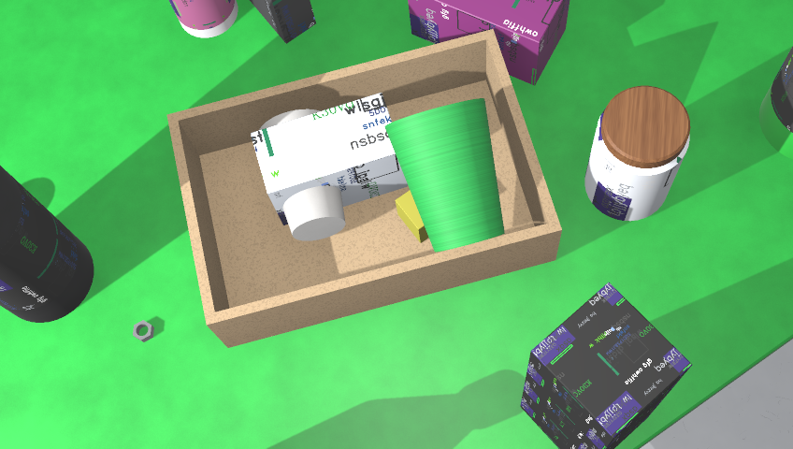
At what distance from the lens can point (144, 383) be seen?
87.2cm

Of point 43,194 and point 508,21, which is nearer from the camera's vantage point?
point 508,21

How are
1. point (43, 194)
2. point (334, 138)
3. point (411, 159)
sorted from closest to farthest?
point (411, 159), point (334, 138), point (43, 194)

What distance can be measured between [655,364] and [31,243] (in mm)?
486

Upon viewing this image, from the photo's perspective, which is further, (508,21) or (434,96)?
(434,96)

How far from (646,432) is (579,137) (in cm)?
27.5

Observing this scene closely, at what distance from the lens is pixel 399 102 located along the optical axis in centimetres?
95.1

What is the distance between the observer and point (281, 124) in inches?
34.11

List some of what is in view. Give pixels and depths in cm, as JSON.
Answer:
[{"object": "cup", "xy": [451, 172], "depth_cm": 79.0}]

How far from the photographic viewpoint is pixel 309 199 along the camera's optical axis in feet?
2.808

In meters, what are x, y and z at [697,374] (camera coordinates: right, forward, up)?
(0.253, 0.838, -0.126)

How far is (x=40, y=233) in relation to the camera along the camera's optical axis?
31.63 inches

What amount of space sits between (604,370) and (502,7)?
379mm

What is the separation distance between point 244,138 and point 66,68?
0.688 ft

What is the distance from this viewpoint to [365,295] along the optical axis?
84.0 cm

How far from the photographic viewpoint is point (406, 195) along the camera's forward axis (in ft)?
2.877

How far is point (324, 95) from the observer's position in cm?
90.5

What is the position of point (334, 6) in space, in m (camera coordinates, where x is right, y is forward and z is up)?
(-0.062, 1.000, 0.219)
